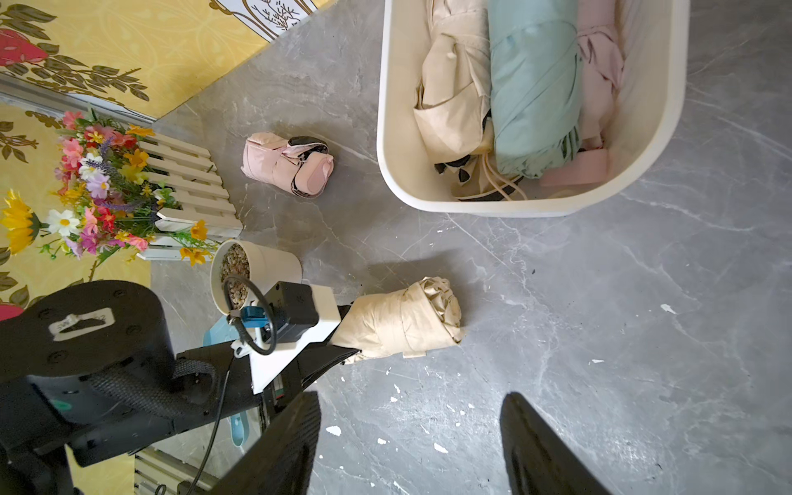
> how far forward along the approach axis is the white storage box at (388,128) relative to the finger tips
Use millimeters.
155
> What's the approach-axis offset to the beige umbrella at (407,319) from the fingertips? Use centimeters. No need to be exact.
15
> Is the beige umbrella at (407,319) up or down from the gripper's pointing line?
down
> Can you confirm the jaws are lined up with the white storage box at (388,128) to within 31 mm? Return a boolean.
False
